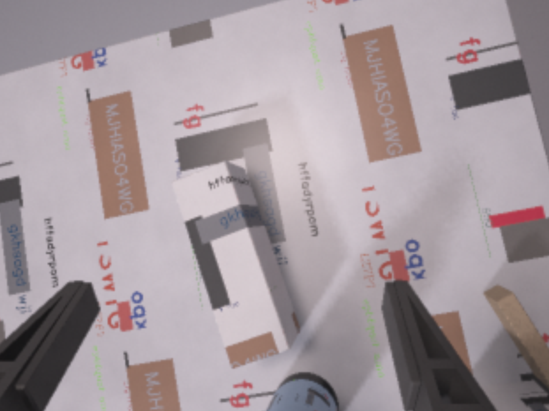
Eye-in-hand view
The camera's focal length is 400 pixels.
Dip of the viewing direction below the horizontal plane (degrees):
77
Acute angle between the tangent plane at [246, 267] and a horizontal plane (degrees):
0
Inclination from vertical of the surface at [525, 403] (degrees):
0
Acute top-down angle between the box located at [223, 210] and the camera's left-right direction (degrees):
70
